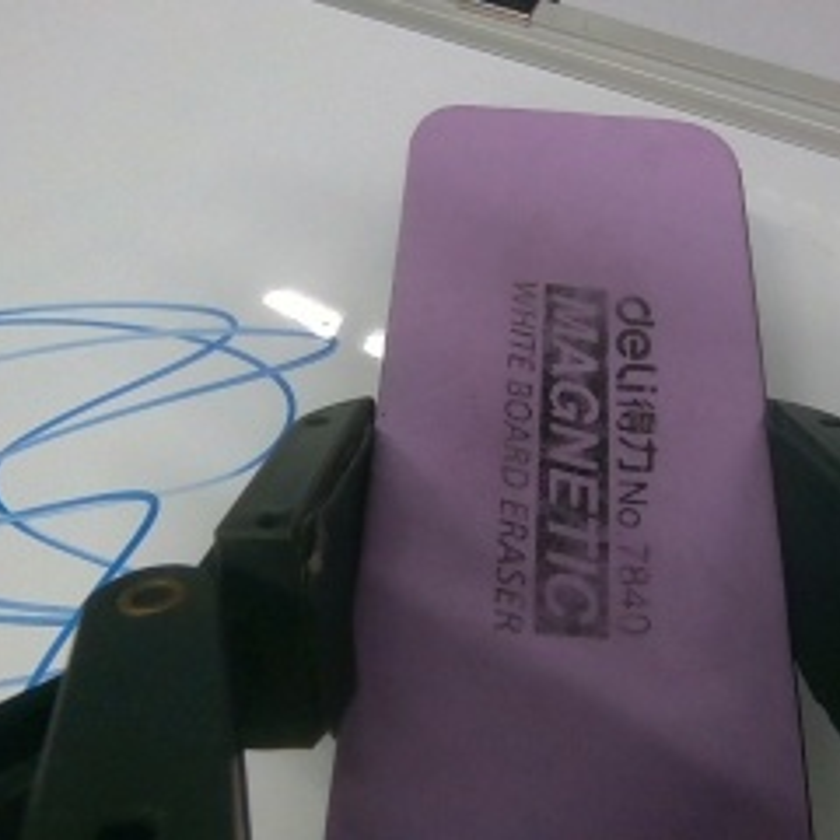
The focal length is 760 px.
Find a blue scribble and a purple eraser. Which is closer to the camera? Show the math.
Blue scribble: pixel (117, 323), depth ≈ 14.6 cm
Purple eraser: pixel (575, 708), depth ≈ 7.5 cm
Depths: 7.5 < 14.6
Closer: purple eraser
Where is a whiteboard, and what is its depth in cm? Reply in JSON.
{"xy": [54, 183], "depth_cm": 16.3}
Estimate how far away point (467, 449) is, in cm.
8.5
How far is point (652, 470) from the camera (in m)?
0.083
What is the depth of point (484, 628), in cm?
7.8
